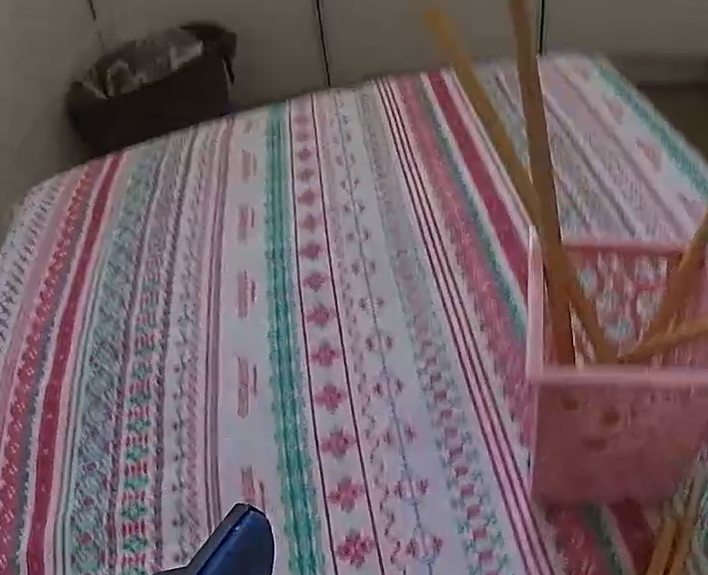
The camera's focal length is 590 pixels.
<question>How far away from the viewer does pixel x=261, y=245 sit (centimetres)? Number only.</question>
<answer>43</answer>
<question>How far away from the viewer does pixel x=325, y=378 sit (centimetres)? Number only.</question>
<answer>34</answer>
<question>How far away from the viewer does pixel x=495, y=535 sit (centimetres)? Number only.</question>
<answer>25</answer>
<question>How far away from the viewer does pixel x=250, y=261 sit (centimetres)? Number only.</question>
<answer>42</answer>
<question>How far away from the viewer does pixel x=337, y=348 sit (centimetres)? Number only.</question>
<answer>35</answer>
